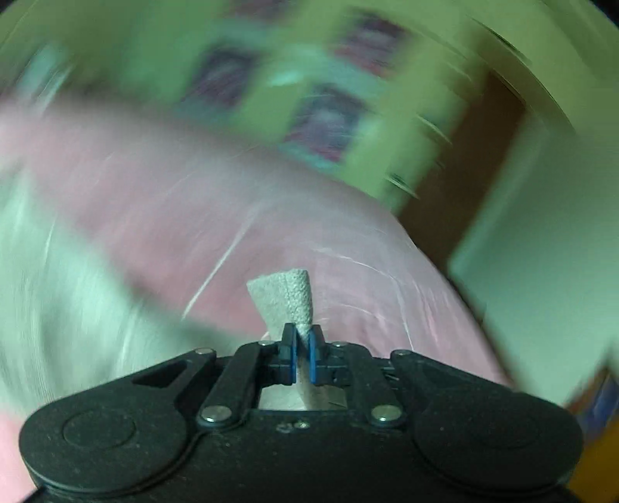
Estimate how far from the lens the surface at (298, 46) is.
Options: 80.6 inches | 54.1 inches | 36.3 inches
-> 54.1 inches
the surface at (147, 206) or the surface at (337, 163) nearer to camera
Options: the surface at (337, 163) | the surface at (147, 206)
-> the surface at (147, 206)
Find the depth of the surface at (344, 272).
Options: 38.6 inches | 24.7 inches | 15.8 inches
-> 15.8 inches
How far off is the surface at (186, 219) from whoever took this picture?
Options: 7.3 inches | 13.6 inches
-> 13.6 inches
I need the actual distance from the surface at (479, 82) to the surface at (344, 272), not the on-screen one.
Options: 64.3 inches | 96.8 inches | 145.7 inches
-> 96.8 inches
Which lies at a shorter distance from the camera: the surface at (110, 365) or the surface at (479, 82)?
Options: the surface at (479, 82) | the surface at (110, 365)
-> the surface at (110, 365)
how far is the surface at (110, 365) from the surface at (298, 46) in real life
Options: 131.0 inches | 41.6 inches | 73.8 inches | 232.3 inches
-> 73.8 inches
